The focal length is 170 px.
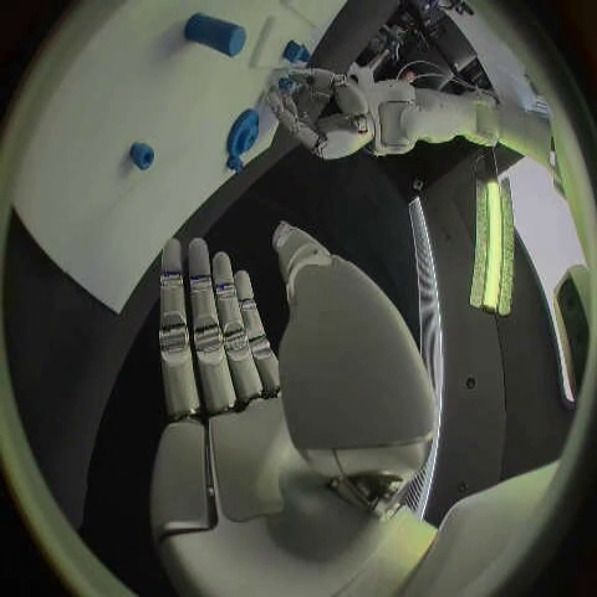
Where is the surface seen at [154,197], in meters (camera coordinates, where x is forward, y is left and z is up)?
(0.117, 0.134, 0.078)

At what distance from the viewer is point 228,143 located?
18.0 centimetres

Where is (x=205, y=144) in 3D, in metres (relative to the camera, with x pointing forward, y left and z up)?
(0.143, 0.100, 0.139)

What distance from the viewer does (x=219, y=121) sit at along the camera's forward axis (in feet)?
0.441

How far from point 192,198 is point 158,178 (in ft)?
0.267

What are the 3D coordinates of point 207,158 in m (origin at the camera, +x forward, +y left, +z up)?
(0.162, 0.107, 0.137)

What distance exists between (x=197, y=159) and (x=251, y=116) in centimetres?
9.1

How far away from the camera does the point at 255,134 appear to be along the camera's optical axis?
197 mm

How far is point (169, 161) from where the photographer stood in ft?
0.356

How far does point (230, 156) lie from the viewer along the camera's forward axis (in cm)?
20.2

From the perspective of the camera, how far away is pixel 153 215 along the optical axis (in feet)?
0.423

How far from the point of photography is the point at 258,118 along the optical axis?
18.4 centimetres

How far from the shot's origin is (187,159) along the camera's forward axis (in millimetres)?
131

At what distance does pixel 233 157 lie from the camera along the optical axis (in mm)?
201
